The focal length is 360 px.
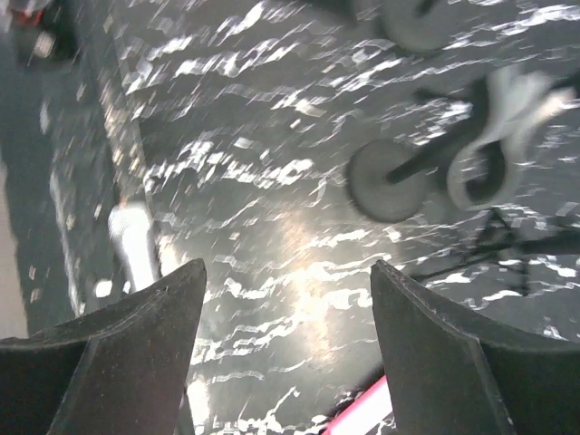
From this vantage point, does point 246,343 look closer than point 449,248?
Yes

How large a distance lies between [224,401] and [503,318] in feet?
1.204

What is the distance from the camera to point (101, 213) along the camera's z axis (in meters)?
0.422

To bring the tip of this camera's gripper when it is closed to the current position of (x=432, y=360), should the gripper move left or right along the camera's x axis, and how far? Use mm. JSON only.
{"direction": "right", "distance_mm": 35}

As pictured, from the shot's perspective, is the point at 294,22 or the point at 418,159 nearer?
the point at 418,159

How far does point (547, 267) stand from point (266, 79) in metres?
0.452

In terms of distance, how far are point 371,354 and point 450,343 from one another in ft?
1.285

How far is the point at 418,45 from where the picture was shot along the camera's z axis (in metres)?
0.474

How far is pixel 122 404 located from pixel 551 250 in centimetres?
37.6

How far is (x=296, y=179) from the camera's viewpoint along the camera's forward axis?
449 mm

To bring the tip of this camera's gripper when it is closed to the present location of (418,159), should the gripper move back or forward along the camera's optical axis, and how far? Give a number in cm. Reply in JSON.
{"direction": "forward", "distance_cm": 20.9}

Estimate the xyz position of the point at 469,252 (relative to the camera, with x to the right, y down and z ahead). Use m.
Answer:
(0.234, 0.041, 0.460)

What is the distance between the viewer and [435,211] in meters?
0.465

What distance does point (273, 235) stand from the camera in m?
0.438

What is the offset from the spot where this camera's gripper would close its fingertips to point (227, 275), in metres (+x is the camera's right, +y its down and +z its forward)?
(-0.075, 0.046, 0.277)

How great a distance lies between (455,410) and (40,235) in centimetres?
46.6

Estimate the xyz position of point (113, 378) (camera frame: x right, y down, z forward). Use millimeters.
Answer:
(-36, 32, 71)

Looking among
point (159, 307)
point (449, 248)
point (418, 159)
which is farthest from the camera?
point (449, 248)

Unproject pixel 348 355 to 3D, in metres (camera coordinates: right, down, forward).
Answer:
(0.071, 0.164, 0.431)

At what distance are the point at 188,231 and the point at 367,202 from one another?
22.5cm

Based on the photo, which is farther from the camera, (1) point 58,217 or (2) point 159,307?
(1) point 58,217

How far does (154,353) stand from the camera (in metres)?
0.092

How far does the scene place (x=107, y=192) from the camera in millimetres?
426

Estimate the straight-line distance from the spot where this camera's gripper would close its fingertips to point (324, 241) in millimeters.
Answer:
298

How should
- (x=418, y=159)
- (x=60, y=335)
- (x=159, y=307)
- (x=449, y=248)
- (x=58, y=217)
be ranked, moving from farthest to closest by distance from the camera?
(x=449, y=248) > (x=58, y=217) > (x=418, y=159) > (x=159, y=307) > (x=60, y=335)

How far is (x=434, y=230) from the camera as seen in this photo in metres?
0.462

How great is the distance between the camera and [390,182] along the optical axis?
454 mm
